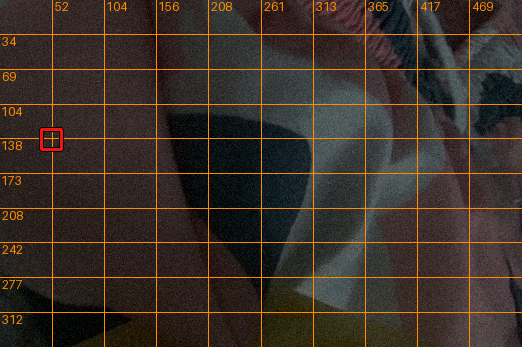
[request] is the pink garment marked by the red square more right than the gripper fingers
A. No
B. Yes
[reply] A
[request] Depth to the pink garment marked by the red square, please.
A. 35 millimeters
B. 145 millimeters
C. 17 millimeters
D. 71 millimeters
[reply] D
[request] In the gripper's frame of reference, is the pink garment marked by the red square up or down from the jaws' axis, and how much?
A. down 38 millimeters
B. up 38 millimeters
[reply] B
